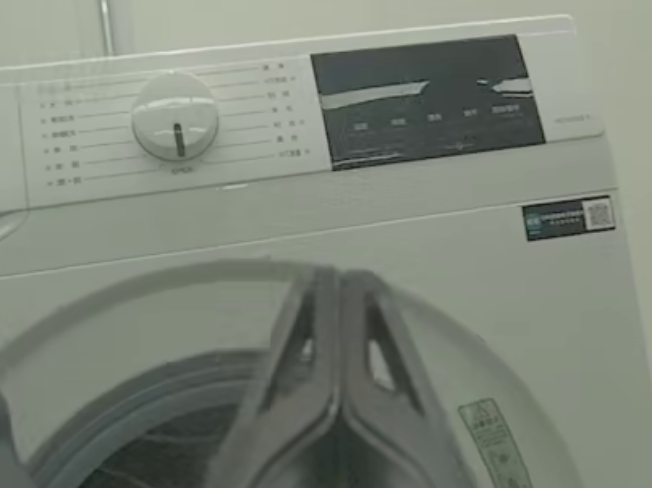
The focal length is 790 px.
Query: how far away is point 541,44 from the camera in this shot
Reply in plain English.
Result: Approximately 516 mm.
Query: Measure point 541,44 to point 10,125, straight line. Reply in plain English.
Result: Looks like 342 mm.
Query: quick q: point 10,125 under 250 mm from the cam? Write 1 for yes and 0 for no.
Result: 0
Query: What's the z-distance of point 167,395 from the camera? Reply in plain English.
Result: 494 mm from the camera.
